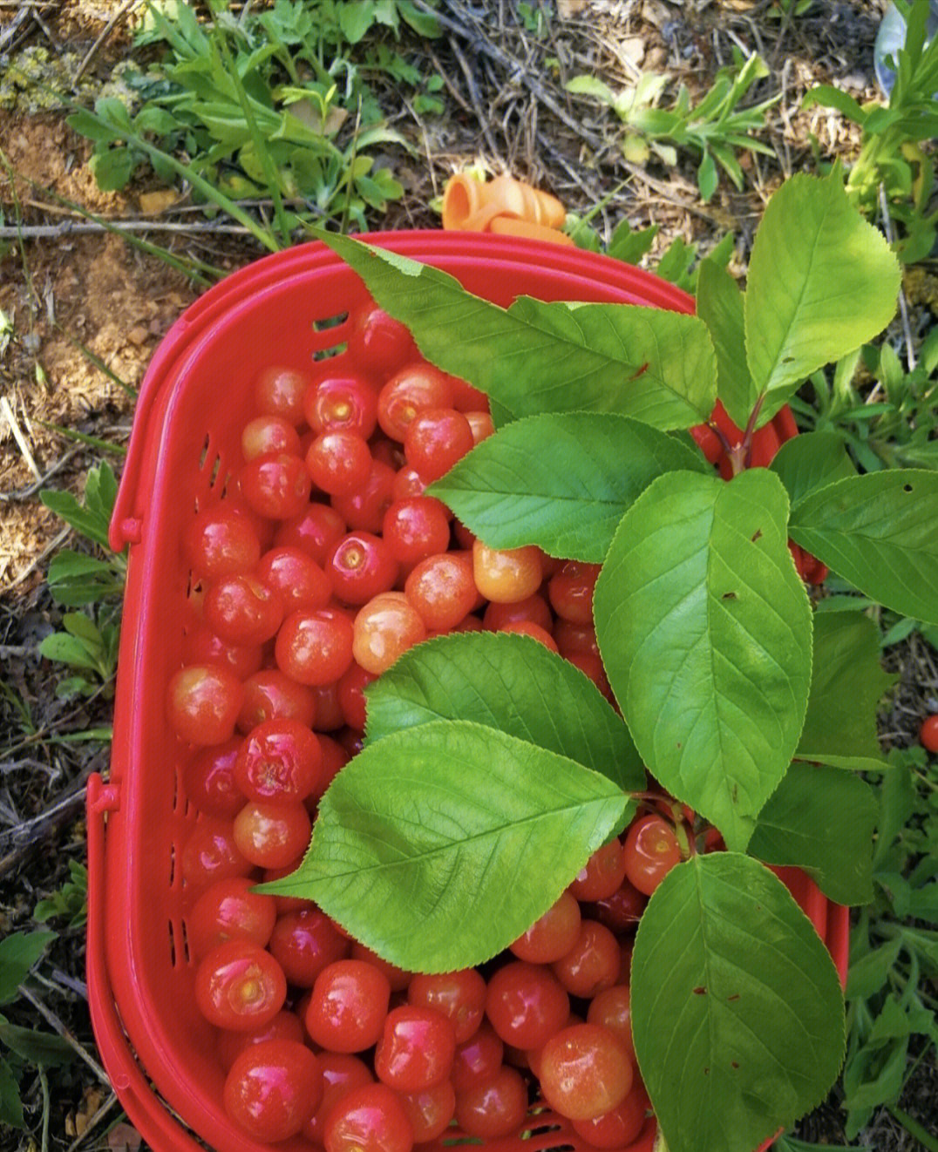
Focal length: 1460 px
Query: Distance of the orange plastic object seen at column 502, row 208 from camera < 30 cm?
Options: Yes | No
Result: No
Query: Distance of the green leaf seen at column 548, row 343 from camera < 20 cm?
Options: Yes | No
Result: No
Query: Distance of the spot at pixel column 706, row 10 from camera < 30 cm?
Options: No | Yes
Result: No
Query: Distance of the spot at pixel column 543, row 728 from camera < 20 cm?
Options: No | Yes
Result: No
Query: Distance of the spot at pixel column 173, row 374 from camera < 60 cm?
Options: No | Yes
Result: Yes
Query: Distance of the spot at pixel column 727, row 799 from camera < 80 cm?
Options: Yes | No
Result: Yes
